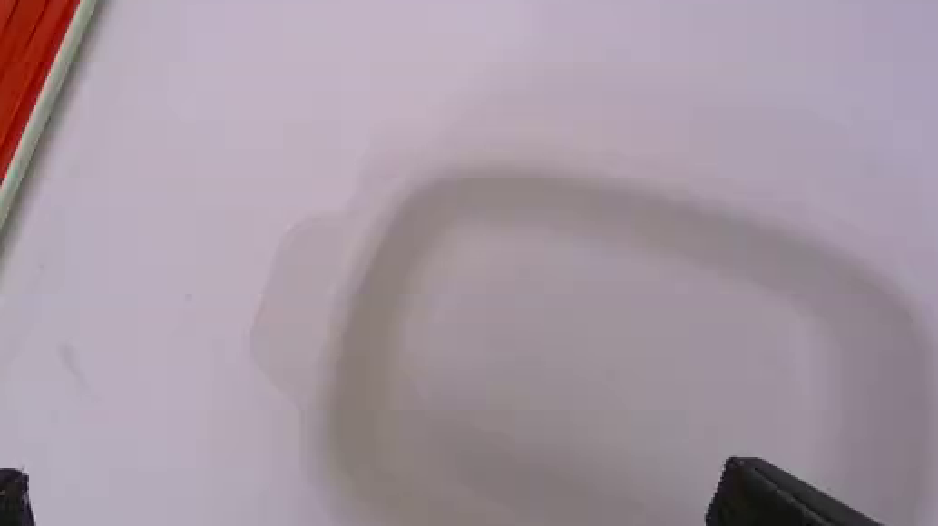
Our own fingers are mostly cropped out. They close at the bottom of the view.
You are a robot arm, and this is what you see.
For alignment with the white dish at (606, 365), what lateral step should the arm take? -> Right by 8.4 cm
Estimate how far from the lens the white dish at (606, 365) is. -> 26.0 cm
